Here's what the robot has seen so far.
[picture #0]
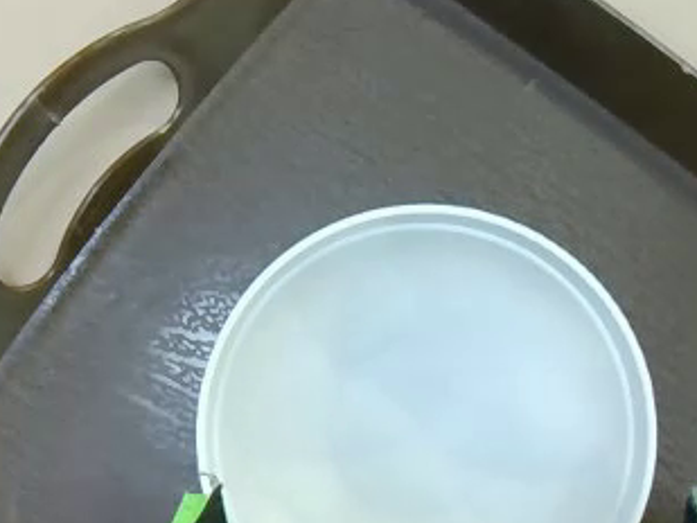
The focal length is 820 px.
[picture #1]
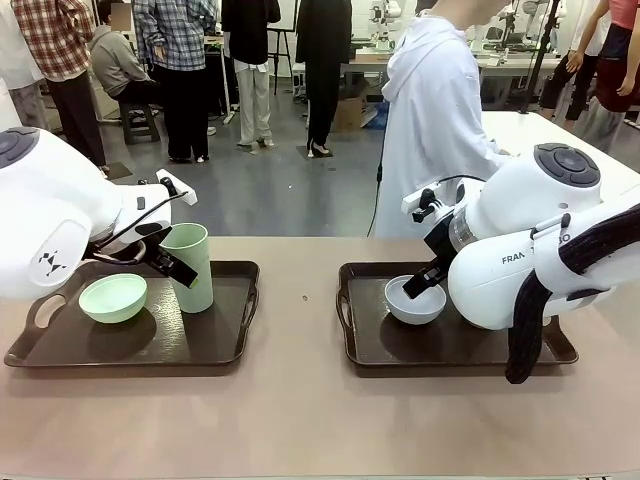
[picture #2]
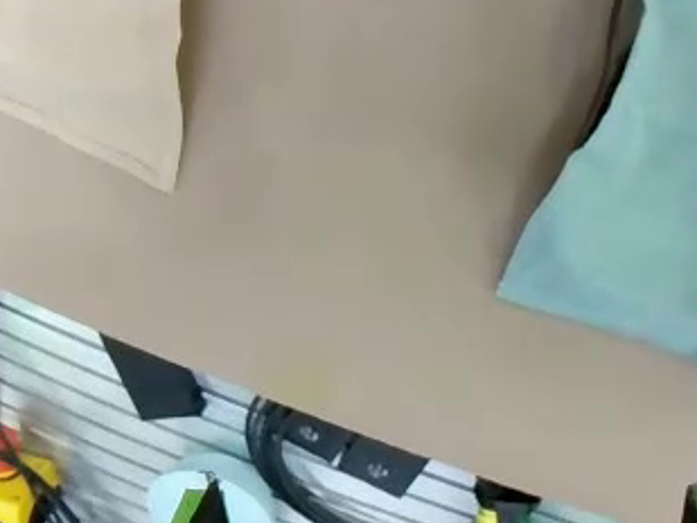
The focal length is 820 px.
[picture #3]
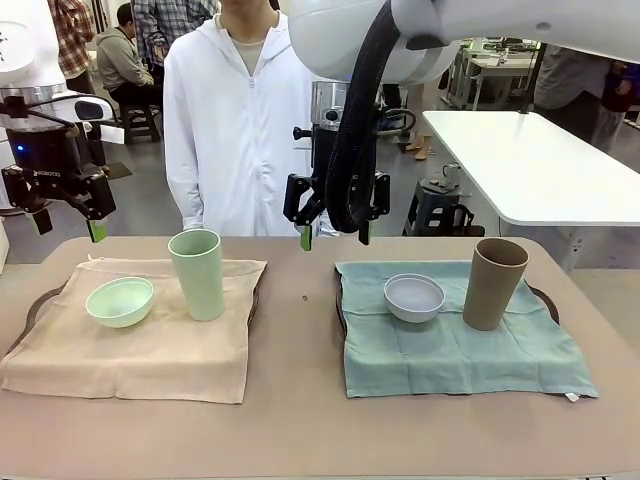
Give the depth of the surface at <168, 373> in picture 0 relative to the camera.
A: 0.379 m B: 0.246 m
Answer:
B
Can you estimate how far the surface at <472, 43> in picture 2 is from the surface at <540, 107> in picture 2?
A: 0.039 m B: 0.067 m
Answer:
A
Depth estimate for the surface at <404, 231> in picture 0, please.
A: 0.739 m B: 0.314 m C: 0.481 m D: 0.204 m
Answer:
D
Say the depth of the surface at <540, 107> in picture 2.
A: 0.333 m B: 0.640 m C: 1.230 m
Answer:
A
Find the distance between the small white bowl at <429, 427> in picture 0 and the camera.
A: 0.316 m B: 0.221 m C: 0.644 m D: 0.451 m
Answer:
B
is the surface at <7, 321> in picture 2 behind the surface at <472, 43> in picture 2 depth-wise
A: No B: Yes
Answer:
B
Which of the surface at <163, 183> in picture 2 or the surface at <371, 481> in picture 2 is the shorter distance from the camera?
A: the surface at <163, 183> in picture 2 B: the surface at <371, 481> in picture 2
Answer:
A
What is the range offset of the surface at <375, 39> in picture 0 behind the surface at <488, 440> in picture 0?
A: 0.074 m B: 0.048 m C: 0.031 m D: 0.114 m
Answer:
B
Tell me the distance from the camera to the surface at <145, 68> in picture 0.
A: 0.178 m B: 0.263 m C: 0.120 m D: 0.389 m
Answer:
B
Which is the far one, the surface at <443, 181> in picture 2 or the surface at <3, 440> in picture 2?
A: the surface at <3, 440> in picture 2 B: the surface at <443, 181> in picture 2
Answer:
A
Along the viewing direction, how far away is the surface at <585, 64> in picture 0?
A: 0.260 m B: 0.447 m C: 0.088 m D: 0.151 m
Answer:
A
